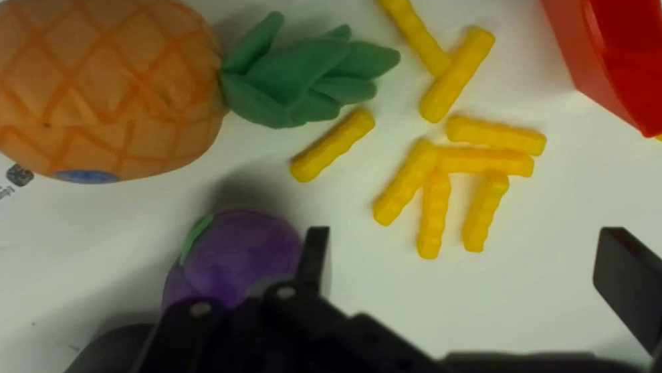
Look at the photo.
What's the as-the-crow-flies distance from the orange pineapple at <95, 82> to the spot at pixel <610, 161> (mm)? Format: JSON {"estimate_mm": 260}
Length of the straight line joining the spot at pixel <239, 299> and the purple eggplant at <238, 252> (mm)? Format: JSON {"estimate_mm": 22}
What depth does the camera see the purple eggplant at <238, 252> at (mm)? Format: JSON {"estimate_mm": 235}
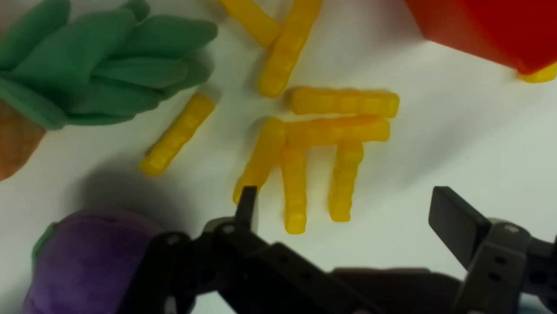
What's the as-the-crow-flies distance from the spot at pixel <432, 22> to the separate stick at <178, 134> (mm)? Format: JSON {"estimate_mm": 128}
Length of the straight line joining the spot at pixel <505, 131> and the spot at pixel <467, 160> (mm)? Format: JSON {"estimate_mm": 25}
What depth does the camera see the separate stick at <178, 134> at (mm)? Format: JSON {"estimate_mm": 162}
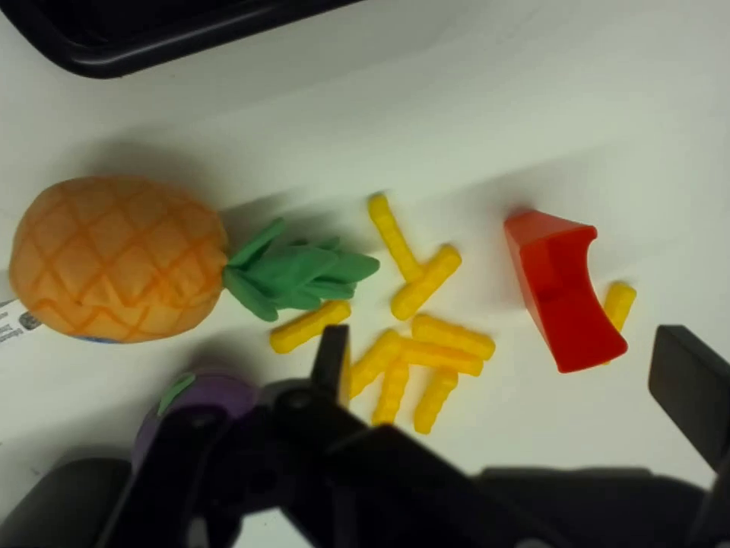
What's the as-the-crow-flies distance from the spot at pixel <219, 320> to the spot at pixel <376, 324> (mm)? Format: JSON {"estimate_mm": 96}
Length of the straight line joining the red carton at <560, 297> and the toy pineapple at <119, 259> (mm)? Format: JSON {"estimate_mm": 230}
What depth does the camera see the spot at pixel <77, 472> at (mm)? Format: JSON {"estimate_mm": 352}
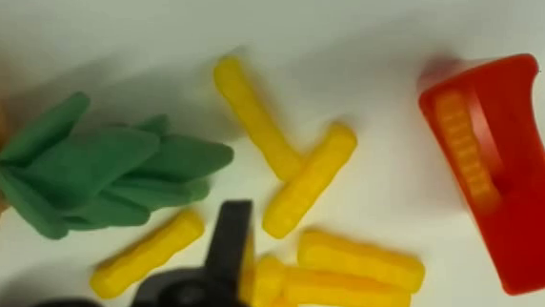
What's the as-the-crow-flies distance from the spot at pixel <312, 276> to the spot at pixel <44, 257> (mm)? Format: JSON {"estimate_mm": 115}
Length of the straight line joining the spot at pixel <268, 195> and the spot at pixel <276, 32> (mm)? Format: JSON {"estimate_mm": 67}
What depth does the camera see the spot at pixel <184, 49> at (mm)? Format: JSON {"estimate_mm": 282}
